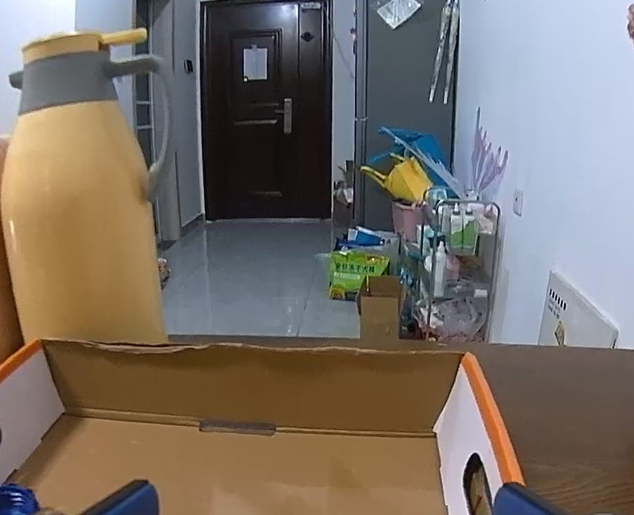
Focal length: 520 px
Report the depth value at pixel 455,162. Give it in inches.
109.1

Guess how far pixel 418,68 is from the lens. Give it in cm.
278.0

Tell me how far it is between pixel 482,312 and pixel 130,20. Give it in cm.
285.5

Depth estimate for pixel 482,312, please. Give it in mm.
2029

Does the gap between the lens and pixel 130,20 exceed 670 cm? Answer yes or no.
No.

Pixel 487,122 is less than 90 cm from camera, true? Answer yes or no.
No.

